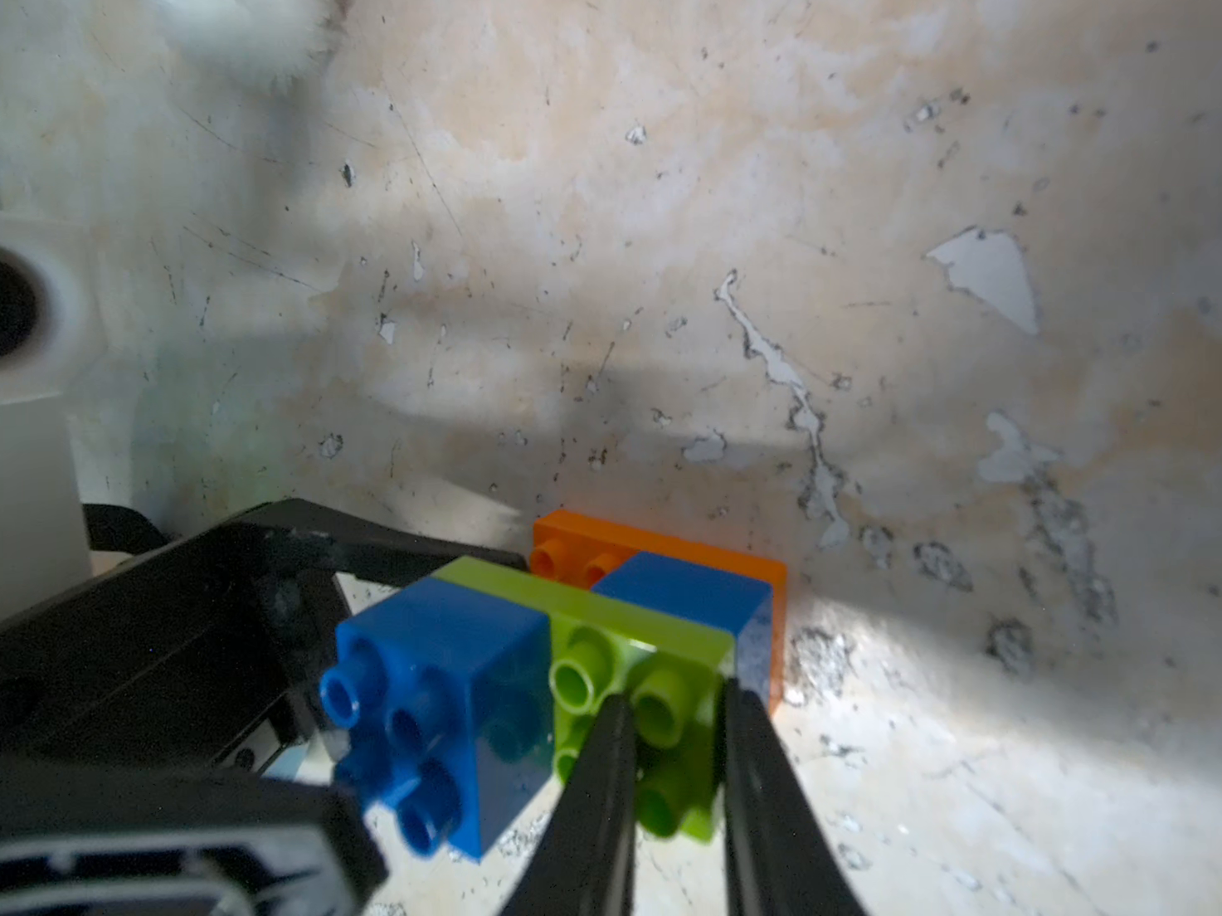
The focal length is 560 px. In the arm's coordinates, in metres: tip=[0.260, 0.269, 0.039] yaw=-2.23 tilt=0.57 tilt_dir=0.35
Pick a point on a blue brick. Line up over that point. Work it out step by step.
Blue brick: at (433, 689)
Spot straight below the gripper: (666, 724)
Offset right in the picture ~ -0.030 m
Offset up in the picture ~ 0.010 m
Picture right, in the arm's axes = (cos(yaw), sin(yaw)) = (cos(-2.23), sin(-2.23)) = (-0.612, -0.790)
Picture up, in the arm's axes = (-sin(yaw), cos(yaw)) = (0.790, -0.612)
Move = offset right * picture right + offset up * picture up = -0.030 * (-0.612, -0.790) + 0.010 * (0.790, -0.612) = (0.026, 0.018) m
New position = tip + move = (0.260, 0.269) + (0.026, 0.018) = (0.286, 0.287) m
Length of the move = sqrt(0.026**2 + 0.018**2) = 0.032 m
Already lined up (within 0.02 m)? 0.032 >= 0.02, so no
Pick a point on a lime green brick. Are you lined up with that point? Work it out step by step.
Lime green brick: at (649, 655)
Spot straight below the gripper: (666, 724)
Offset right in the picture ~ 0.001 m
Offset up in the picture ~ 0.016 m
Picture right, in the arm's axes = (cos(yaw), sin(yaw)) = (cos(-2.23), sin(-2.23)) = (-0.612, -0.790)
Picture up, in the arm's axes = (-sin(yaw), cos(yaw)) = (0.790, -0.612)
Move = offset right * picture right + offset up * picture up = 0.001 * (-0.612, -0.790) + 0.016 * (0.790, -0.612) = (0.012, -0.011) m
New position = tip + move = (0.260, 0.269) + (0.012, -0.011) = (0.272, 0.258) m
Length of the move = sqrt(0.012**2 + (-0.011)**2) = 0.016 m
Lined up (within 0.02 m)? 0.016 < 0.02, so yes
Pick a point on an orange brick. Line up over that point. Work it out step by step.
Orange brick: at (582, 548)
Spot straight below the gripper: (666, 724)
Offset right in the picture ~ -0.033 m
Offset up in the picture ~ 0.015 m
Picture right, in the arm's axes = (cos(yaw), sin(yaw)) = (cos(-2.23), sin(-2.23)) = (-0.612, -0.790)
Picture up, in the arm's axes = (-sin(yaw), cos(yaw)) = (0.790, -0.612)
Move = offset right * picture right + offset up * picture up = -0.033 * (-0.612, -0.790) + 0.015 * (0.790, -0.612) = (0.032, 0.017) m
New position = tip + move = (0.260, 0.269) + (0.032, 0.017) = (0.292, 0.286) m
Length of the move = sqrt(0.032**2 + 0.017**2) = 0.036 m
Already lined up (within 0.02 m)? 0.036 >= 0.02, so no
